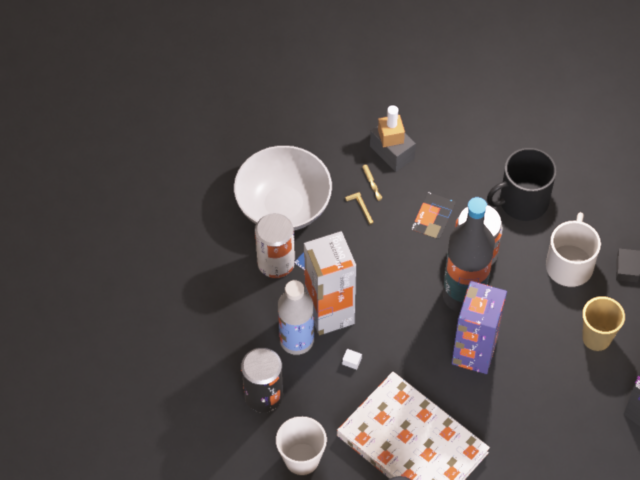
Would the can located at (262, 380) go between two walls 0.05m apart? Return JSON. Answer: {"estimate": false}
How far apart are the book located at (411, 435) and the box located at (478, 327) in real space, point to point in meters? No need to be exact. Return JSON. Answer: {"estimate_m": 0.2}
Could a parallel gripper set to 0.14m close around the box located at (478, 327)? Return JSON. Answer: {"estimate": true}
Checking: how far is the can located at (262, 380) from the block located at (628, 265) in meters? No need to be exact. Return JSON. Answer: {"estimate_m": 0.7}
